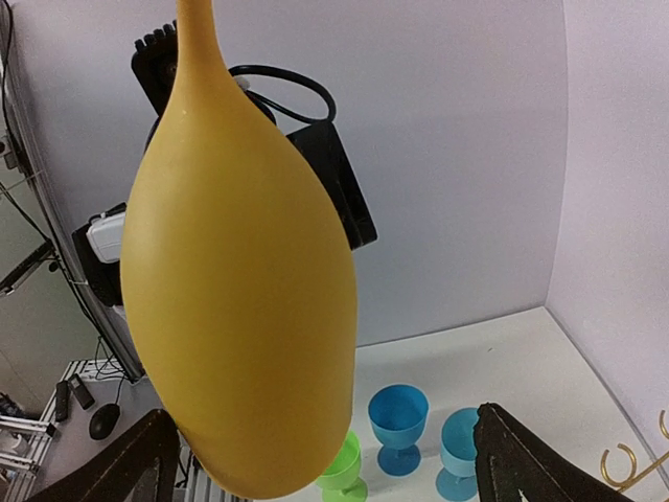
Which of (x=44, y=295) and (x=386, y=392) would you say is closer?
(x=386, y=392)

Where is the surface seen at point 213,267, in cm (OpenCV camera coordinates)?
(-2.3, 0.3, 7.1)

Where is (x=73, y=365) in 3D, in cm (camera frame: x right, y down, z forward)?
(-75.6, 33.9, 85.2)

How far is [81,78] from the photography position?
48.7 cm

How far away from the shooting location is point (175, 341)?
74 mm

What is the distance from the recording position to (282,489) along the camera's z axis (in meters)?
0.095

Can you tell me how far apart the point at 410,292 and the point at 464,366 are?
199mm

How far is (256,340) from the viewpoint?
7.6 centimetres

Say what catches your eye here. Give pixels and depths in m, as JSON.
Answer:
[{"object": "bowl", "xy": [341, 466], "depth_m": 0.426}]

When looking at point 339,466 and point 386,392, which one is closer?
point 339,466

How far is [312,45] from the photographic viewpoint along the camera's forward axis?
1.661ft

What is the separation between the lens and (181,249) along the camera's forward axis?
0.070 m

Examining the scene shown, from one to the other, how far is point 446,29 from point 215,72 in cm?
58.4

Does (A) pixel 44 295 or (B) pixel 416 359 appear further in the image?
(A) pixel 44 295

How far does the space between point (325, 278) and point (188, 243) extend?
3.2cm

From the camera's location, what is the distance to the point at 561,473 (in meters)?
0.052

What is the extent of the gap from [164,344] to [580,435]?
70.7cm

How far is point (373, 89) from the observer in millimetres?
546
